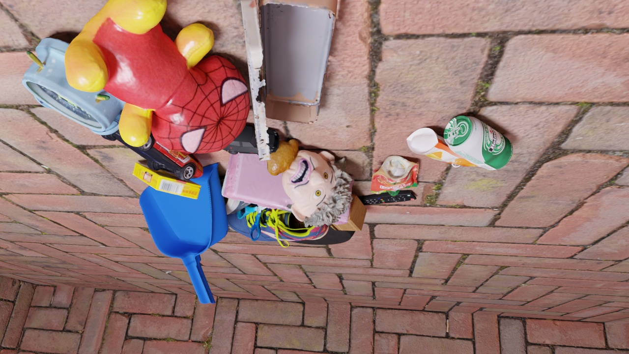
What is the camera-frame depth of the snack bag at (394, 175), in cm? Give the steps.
Edge pixels: (372, 175), (417, 175)
Actual size across the view ≈ 7.9 cm
Apparent size = 417 - 372 = 45 px
Focal length ≈ 450 px
Distance from the camera = focal length · actual size / apparent size = 450 · 7.9 / 45 = 79.0 cm
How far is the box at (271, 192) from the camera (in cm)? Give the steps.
Edge pixels: (223, 181), (349, 211)
Actual size across the view ≈ 22.5 cm
Apparent size = √((349 - 223)² + (211 - 181)²) = 130 px
Distance from the camera = focal length · actual size / apparent size = 450 · 22.5 / 130 = 77.9 cm
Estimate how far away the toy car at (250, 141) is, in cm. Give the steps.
Edge pixels: (224, 148), (278, 147)
Actual size across the view ≈ 8.0 cm
Apparent size = √((278 - 224)² + (148 - 147)²) = 54 px
Distance from the camera = focal length · actual size / apparent size = 450 · 8.0 / 54 = 66.7 cm
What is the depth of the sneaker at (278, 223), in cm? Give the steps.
Edge pixels: (227, 215), (324, 236)
Actual size across the view ≈ 21.1 cm
Apparent size = √((324 - 227)² + (236 - 215)²) = 99 px
Distance from the camera = focal length · actual size / apparent size = 450 · 21.1 / 99 = 95.9 cm
